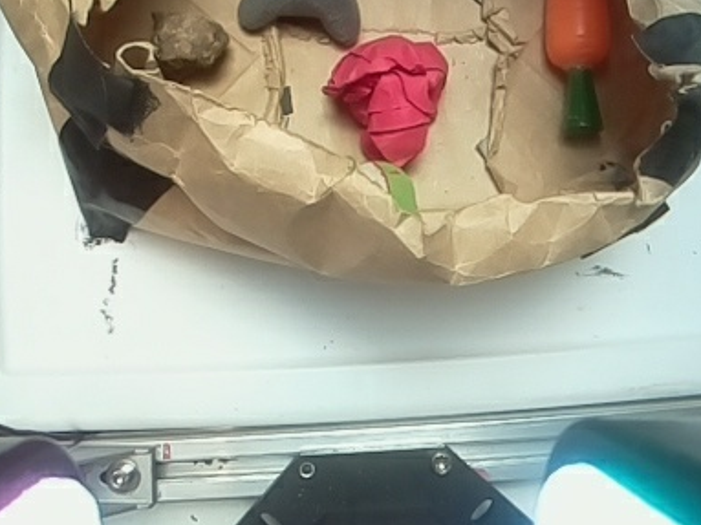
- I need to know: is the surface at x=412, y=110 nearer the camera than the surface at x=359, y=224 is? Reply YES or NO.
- NO
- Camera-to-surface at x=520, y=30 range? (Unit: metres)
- 0.302 m
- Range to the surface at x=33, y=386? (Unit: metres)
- 0.273 m
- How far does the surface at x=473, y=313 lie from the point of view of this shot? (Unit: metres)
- 0.291 m
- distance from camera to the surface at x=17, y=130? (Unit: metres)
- 0.284 m
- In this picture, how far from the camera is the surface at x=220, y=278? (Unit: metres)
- 0.283 m
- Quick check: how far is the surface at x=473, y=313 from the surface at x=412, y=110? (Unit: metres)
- 0.099 m
